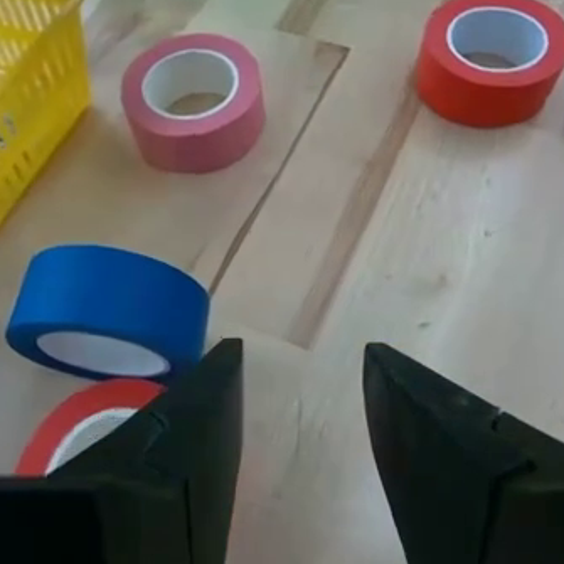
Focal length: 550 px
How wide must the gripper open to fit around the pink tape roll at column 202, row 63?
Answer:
2 inches
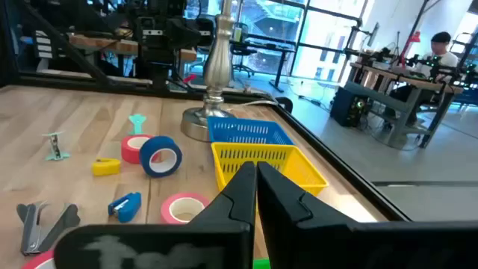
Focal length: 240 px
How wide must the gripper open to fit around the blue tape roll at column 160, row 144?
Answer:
2 inches
